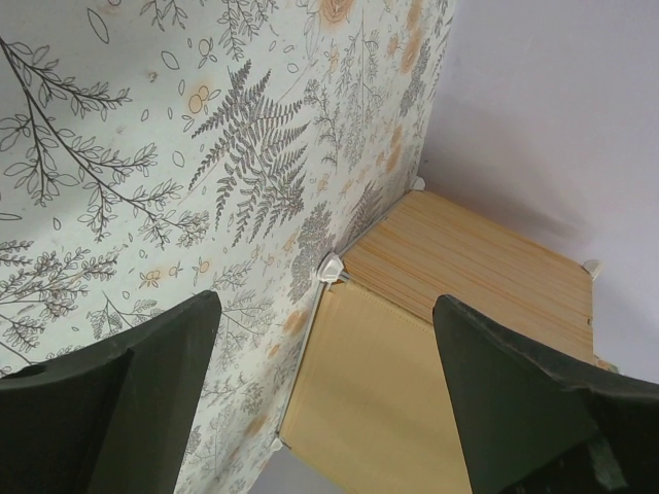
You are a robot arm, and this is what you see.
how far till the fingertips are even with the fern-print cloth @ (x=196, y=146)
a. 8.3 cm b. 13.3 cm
a. 8.3 cm
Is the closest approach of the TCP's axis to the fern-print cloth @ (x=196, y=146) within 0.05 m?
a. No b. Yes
a. No
